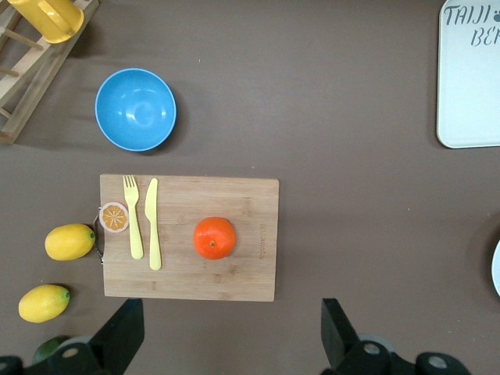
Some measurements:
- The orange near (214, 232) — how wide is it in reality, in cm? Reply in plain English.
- Measured across, the orange near (214, 232) comes to 7.2 centimetres.
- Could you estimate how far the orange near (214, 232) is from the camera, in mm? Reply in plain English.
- From where the picture was taken, the orange near (214, 232) is about 512 millimetres away.
